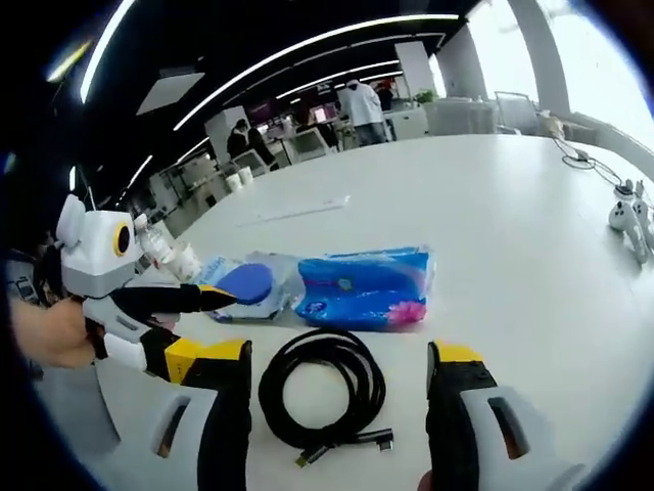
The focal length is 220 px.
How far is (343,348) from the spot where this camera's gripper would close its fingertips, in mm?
55

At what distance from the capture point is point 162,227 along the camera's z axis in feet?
5.32

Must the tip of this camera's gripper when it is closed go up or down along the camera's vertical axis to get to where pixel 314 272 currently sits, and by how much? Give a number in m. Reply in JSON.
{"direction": "up", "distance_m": 0.031}

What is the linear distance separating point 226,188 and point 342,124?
2.58 m

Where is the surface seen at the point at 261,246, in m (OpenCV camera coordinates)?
(-0.145, -0.006, 0.392)

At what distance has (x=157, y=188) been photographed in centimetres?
349.3

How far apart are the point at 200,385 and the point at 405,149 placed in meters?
0.79

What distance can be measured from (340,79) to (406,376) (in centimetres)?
550.0

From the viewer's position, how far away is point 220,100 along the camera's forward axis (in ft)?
12.55

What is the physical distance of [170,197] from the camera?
3786mm

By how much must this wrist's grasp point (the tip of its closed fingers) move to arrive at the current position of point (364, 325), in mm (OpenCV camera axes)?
(14, 15, 62)

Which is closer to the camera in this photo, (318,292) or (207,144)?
(318,292)

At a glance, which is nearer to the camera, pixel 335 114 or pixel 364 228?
pixel 364 228

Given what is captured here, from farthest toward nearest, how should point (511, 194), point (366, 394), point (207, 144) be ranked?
1. point (207, 144)
2. point (511, 194)
3. point (366, 394)

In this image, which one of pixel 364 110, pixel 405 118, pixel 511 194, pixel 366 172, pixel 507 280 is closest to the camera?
pixel 507 280

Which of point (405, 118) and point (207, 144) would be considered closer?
point (405, 118)

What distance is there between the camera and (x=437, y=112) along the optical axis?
39.07 inches

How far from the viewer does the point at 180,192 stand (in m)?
3.99

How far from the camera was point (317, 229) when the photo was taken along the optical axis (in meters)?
0.38

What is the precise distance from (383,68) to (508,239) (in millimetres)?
5460

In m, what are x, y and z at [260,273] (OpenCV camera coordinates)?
(-0.111, 0.035, 0.297)

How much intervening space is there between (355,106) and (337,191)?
2347mm

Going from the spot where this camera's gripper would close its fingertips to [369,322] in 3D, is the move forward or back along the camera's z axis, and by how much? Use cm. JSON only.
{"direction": "forward", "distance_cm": 5.9}

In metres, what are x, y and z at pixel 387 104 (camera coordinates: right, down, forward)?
(1.121, -3.210, 3.934)

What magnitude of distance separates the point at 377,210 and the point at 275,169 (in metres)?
2.87

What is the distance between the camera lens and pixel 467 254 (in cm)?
22.3

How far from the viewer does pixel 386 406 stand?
5.00 inches
